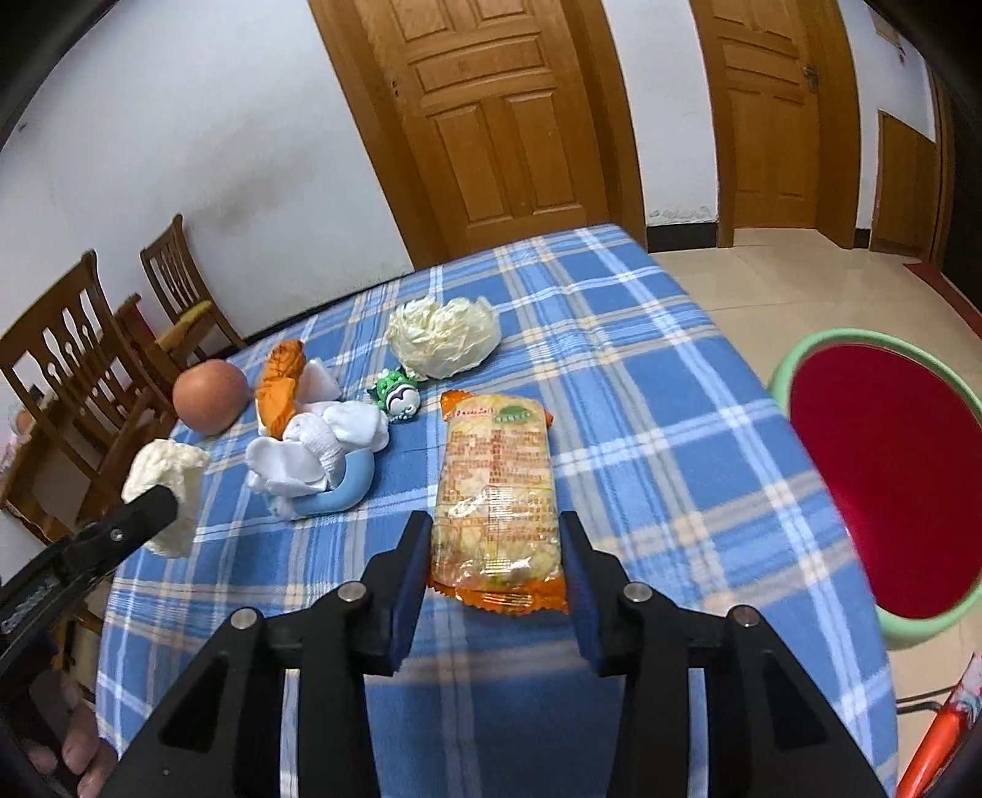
Input: Checking: how far is the snack packet at pixel (498, 491) from my camera right now (mm)?
Output: 119
Input: Which of the white socks at pixel (313, 448) or the small green toy at pixel (399, 396) is the shorter distance from the camera?
Output: white socks
Input: Jaw opening for the snack packet at pixel (498, 491) (mm)?
Output: 40
